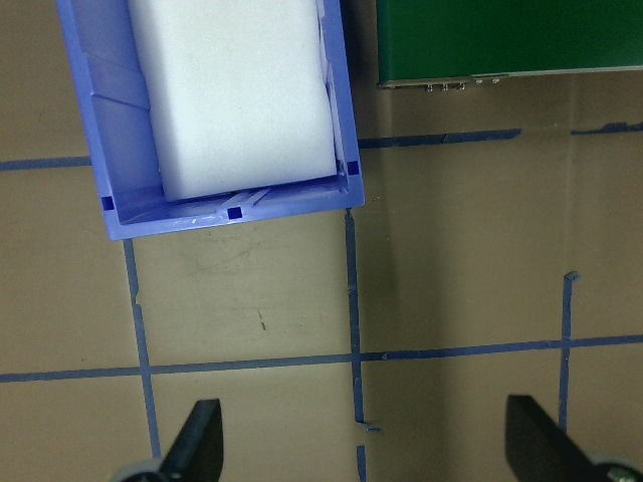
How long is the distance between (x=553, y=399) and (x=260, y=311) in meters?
0.365

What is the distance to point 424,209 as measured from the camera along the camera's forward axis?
0.514m

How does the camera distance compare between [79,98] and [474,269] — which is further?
[474,269]

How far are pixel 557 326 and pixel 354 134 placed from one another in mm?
352

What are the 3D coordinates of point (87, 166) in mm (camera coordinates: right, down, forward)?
(-260, -82, 508)

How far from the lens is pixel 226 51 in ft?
1.458

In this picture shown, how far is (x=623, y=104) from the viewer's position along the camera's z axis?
489mm

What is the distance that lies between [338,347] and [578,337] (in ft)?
0.919

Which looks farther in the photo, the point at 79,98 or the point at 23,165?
the point at 23,165

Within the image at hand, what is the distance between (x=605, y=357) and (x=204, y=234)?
1.600ft

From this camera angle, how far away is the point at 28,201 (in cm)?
51.6

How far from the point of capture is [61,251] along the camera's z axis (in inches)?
20.76

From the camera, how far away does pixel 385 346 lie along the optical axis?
54.6 centimetres

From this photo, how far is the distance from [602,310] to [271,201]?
0.406 metres

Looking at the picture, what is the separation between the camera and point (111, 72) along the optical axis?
15.44 inches

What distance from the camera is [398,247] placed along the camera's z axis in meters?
0.523

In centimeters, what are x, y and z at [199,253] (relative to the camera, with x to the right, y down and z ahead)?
(-14.3, 1.4, 52.6)

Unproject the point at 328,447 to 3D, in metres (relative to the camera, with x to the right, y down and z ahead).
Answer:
(0.003, 0.254, 0.572)

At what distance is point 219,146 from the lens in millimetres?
459

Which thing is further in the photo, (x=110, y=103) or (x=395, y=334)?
(x=395, y=334)

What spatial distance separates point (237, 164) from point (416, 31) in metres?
0.207
